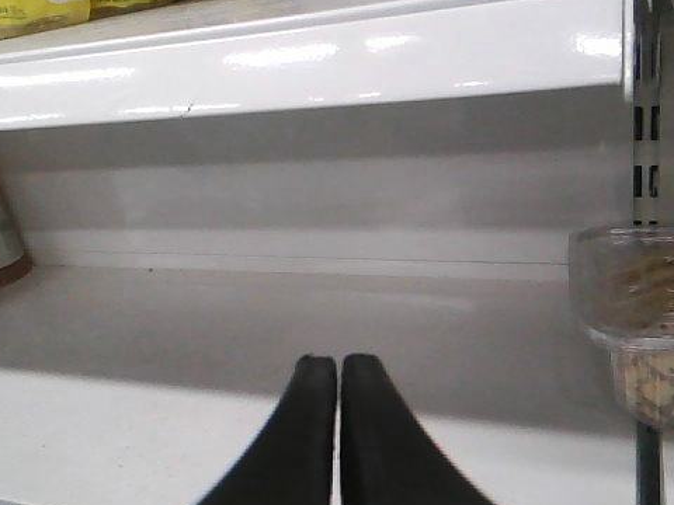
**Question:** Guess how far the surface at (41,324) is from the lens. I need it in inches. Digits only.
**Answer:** 30.1

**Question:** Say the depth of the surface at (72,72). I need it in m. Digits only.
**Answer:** 0.299

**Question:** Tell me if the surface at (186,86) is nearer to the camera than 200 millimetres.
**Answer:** no

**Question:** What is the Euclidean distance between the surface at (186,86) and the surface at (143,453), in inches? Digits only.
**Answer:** 13.7

